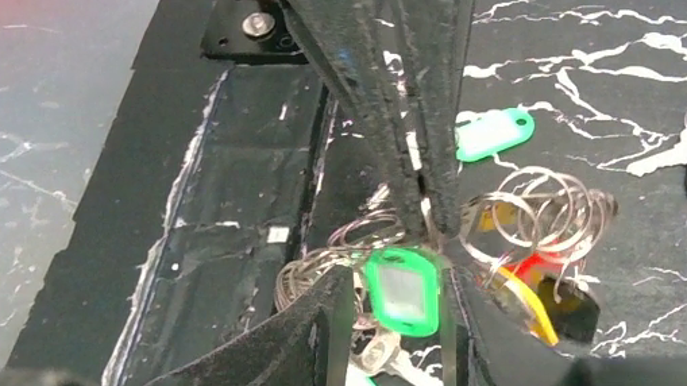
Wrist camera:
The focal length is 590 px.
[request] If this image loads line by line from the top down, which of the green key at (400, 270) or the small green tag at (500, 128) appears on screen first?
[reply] The small green tag
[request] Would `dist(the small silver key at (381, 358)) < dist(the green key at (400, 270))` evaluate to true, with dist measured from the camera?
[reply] No
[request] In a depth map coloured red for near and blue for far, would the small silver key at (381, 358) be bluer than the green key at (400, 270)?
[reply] Yes
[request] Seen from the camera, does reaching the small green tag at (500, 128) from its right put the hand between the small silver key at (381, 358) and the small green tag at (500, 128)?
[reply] No
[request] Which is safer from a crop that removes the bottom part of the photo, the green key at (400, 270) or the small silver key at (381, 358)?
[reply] The green key
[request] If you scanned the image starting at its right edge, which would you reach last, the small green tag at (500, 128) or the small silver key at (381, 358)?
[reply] The small silver key
